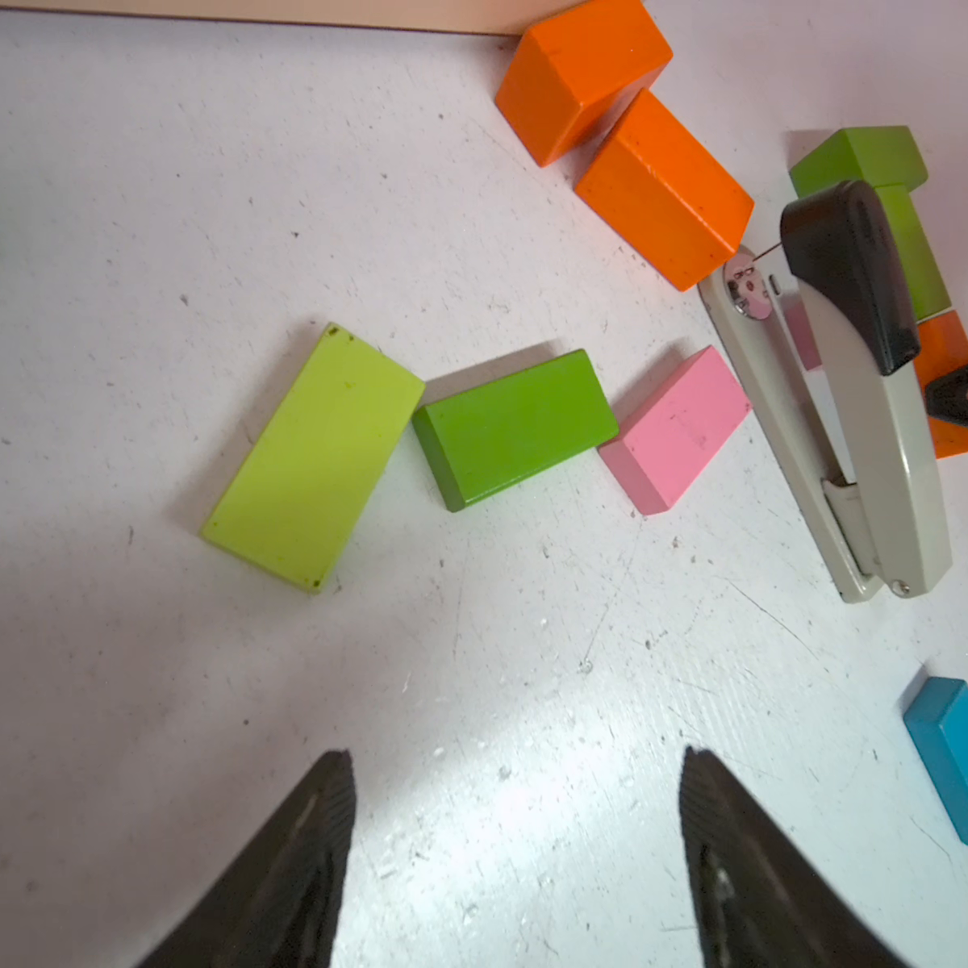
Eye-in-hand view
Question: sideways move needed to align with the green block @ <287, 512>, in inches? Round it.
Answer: Estimate: 2 inches to the left.

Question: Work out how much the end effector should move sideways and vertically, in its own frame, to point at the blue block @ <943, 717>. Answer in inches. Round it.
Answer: In gripper coordinates, pointing the fingers straight at the blue block @ <943, 717> calls for a shift of 7 inches to the right and 4 inches down.

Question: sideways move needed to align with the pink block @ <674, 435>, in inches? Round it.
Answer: Estimate: 2 inches to the right.

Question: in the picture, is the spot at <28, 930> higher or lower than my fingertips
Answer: The spot at <28, 930> is lower in the picture.

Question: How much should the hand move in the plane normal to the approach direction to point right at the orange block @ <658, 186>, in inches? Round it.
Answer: Go 2 inches to the right and 3 inches up.

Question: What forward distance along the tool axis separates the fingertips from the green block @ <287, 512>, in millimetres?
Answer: Roughly 49 millimetres.

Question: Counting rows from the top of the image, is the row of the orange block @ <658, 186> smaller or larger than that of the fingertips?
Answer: The row number is smaller for the orange block @ <658, 186>.

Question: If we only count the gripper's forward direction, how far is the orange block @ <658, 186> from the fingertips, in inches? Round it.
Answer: The orange block @ <658, 186>: 6 inches.

